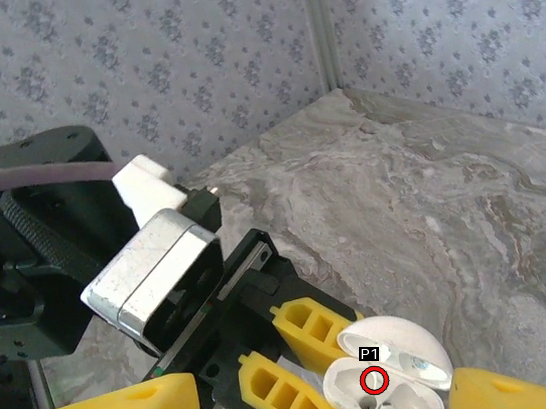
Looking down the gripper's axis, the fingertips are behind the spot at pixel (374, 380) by 40 millimetres.
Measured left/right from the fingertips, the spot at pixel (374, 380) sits 19 millimetres to the right.
